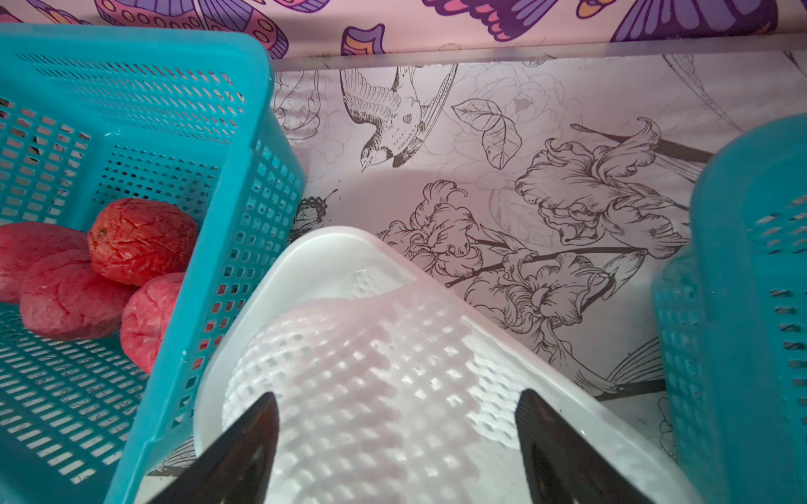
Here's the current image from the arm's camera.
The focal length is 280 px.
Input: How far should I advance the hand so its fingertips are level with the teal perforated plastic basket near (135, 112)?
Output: 0.235 meters
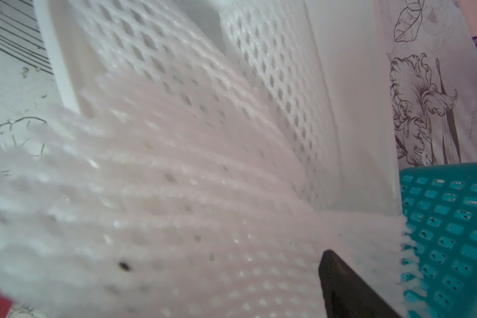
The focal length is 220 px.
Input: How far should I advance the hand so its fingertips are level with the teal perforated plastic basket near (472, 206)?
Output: 0.047 meters
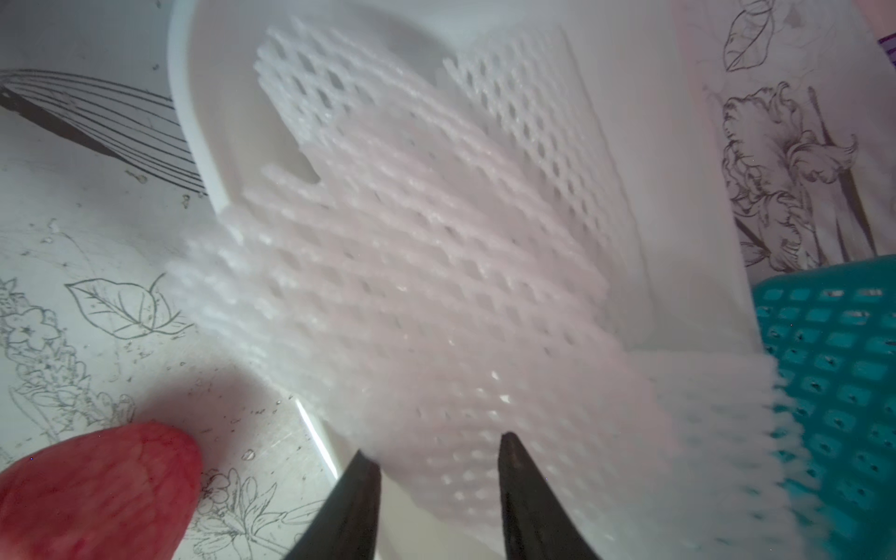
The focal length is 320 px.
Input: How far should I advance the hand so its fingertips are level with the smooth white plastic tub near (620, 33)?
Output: 0.086 meters
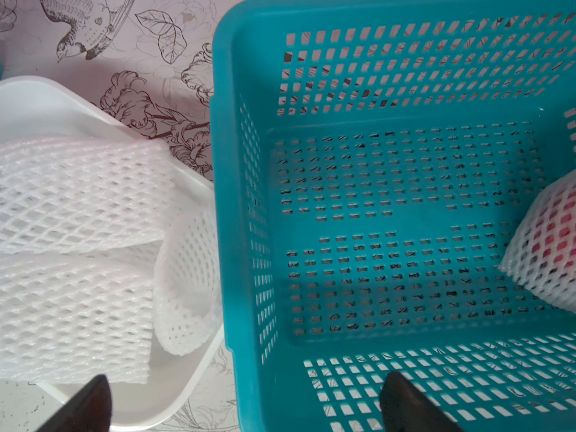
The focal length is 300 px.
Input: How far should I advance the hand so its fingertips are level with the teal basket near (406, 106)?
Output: 0.231 meters
